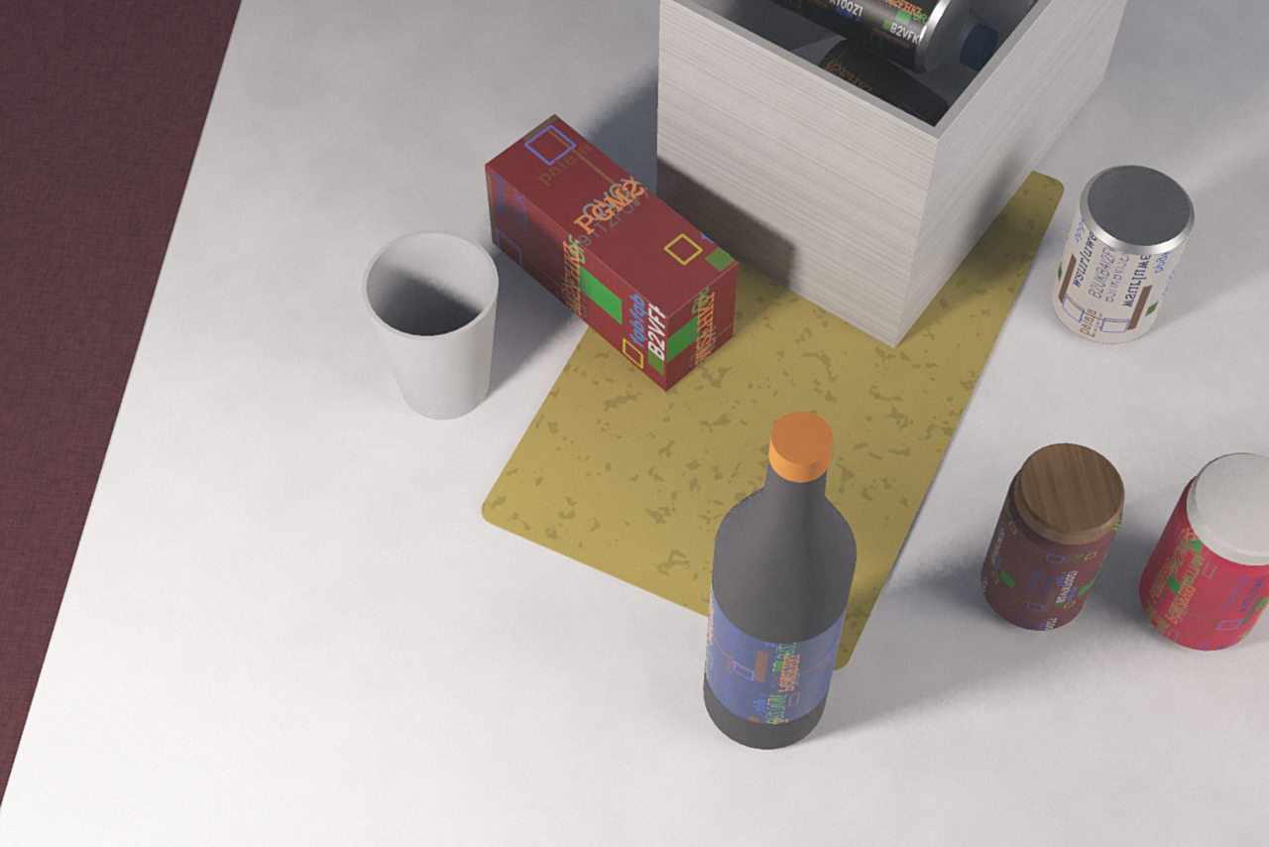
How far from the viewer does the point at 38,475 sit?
2059mm

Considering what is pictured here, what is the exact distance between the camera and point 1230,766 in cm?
115.7

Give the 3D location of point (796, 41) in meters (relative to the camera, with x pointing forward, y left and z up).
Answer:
(1.416, -0.120, 0.283)

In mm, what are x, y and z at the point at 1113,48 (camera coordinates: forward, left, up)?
(1462, -366, 287)

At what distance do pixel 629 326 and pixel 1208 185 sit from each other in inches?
17.74

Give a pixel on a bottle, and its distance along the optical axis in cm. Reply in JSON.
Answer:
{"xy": [778, 595], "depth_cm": 99.4}

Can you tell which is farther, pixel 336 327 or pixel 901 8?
pixel 336 327

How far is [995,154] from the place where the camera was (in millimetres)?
1270

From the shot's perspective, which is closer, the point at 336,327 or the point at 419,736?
the point at 419,736

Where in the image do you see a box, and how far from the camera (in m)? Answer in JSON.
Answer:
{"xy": [612, 251], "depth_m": 1.247}

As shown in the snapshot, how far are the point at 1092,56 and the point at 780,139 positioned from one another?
0.944ft

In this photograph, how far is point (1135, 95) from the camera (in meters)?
1.437

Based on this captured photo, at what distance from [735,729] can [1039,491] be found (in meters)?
0.229

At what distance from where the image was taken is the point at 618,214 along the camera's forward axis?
1.263m

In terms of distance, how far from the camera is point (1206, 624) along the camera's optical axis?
116.1 centimetres

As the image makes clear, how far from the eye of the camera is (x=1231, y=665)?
1.192 meters

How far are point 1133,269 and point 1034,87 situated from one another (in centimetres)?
13.8

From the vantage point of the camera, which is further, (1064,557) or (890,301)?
(890,301)

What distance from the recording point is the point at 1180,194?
1.248 m
